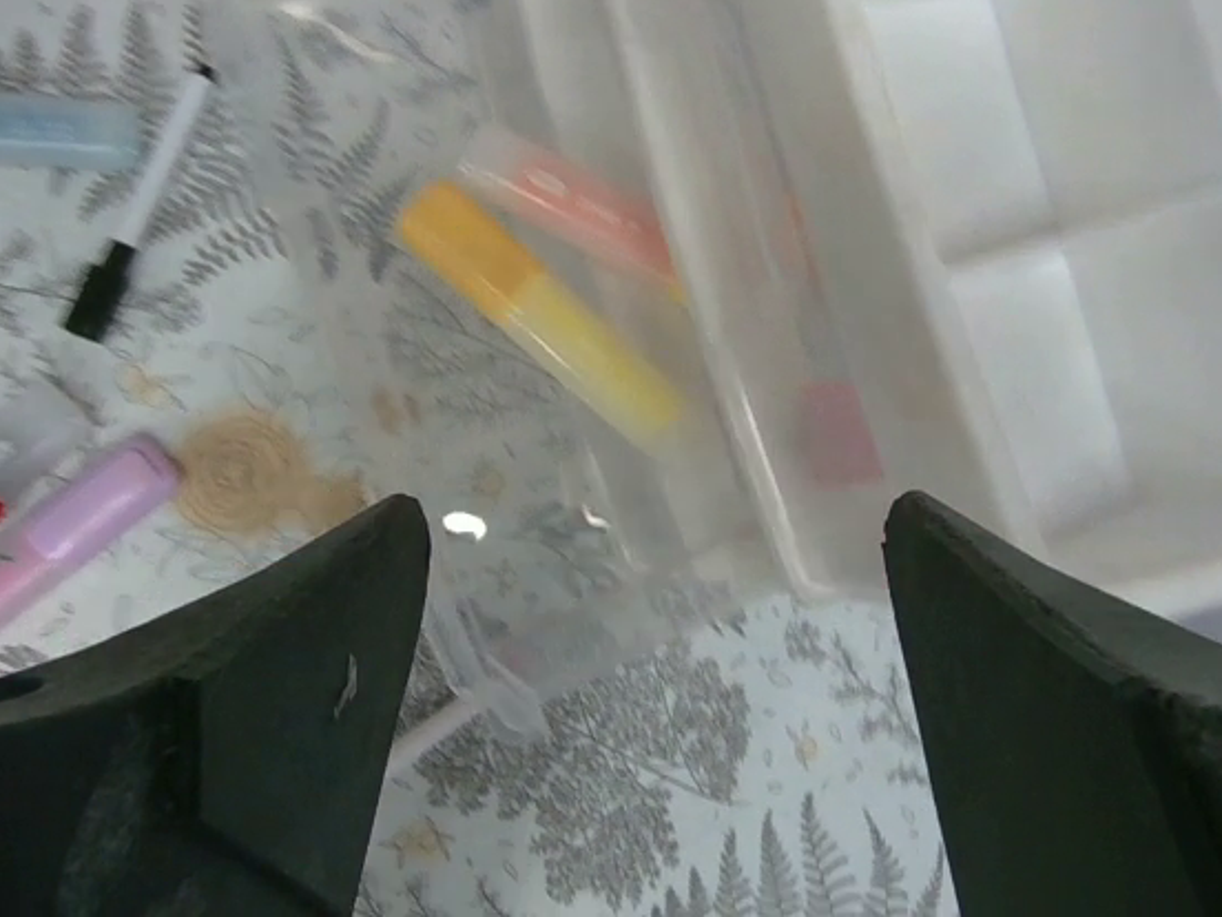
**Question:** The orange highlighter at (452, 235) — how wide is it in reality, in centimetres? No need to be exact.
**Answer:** 2 centimetres

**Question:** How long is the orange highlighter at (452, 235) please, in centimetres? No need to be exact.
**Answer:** 10 centimetres

